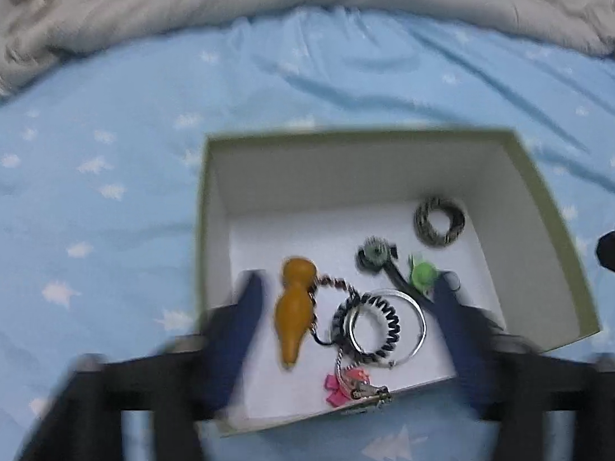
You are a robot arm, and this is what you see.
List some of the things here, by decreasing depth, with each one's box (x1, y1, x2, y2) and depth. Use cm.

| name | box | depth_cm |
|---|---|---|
| dark braided bracelet | [414, 196, 466, 247] | 31.6 |
| green round trinket | [410, 260, 439, 294] | 29.2 |
| white cardboard box | [196, 130, 599, 431] | 28.3 |
| silver bangle | [344, 289, 427, 369] | 26.3 |
| dark braided bracelet | [331, 293, 401, 364] | 25.6 |
| brown wooden gourd | [274, 257, 317, 369] | 24.2 |

